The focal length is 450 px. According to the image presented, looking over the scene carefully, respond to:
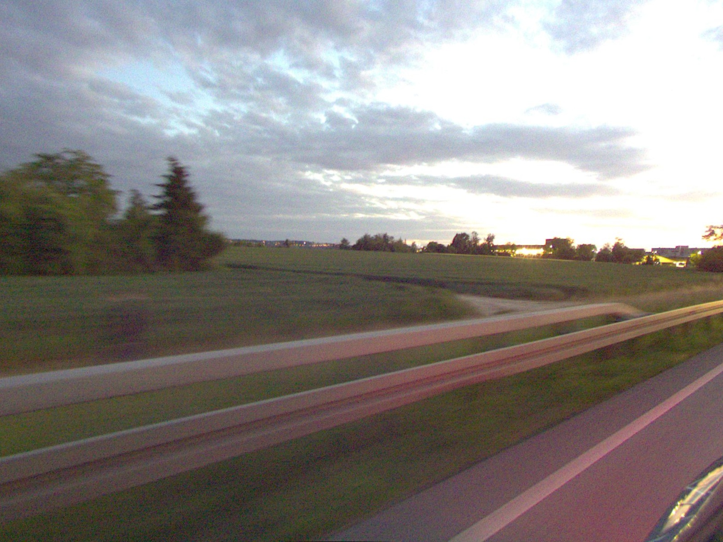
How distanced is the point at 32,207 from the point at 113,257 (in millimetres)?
5817

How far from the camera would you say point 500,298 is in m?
27.6

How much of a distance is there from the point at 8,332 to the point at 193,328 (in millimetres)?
4025

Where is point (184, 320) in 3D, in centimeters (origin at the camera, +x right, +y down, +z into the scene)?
(-501, 134, 1248)

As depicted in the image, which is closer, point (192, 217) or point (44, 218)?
point (44, 218)

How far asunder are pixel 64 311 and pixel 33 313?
0.72 metres

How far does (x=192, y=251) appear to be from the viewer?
35727 mm

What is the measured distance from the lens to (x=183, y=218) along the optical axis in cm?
3547

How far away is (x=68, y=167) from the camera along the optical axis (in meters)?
43.6

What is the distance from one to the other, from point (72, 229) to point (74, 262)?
2.17m

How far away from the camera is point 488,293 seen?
2898 cm

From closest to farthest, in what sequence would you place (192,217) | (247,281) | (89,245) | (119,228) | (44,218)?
1. (247,281)
2. (44,218)
3. (89,245)
4. (119,228)
5. (192,217)

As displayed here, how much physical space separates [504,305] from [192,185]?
2716 cm

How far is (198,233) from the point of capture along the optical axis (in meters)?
36.2

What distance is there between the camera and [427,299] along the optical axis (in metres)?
18.8

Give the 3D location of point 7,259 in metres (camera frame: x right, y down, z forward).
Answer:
(-22.10, -0.65, 26.98)

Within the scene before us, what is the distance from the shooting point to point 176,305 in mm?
13845

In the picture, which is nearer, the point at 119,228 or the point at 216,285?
the point at 216,285

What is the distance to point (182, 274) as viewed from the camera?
1180 inches

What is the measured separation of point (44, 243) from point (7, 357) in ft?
77.0

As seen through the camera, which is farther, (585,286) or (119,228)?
(119,228)

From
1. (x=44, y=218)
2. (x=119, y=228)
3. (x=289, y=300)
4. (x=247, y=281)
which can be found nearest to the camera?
(x=289, y=300)

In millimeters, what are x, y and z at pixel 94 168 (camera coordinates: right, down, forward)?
(-27814, -10233, 45278)
